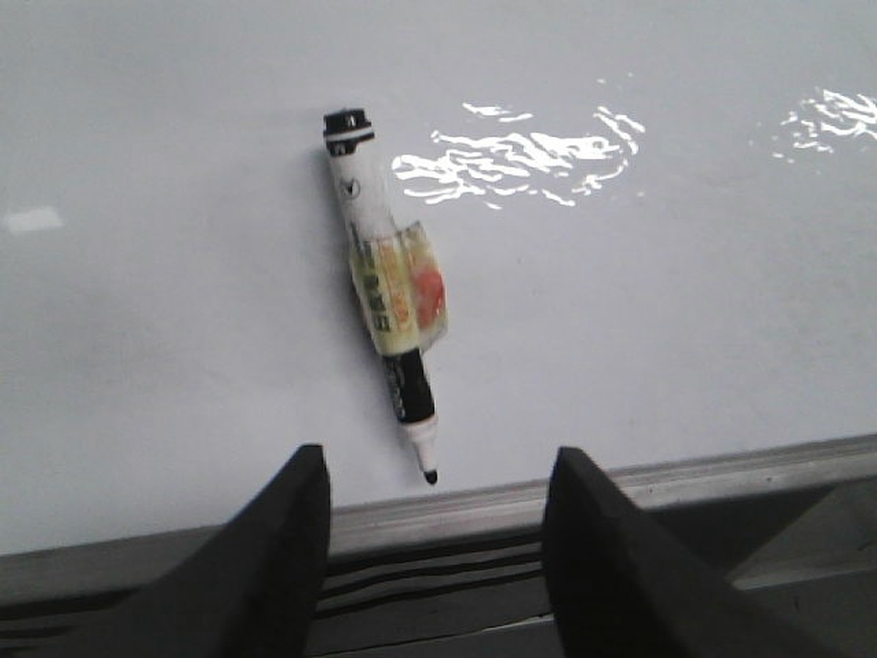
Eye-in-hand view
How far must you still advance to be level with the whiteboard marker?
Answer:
10.4 cm more.
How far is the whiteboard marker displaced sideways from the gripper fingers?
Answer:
1.7 cm left.
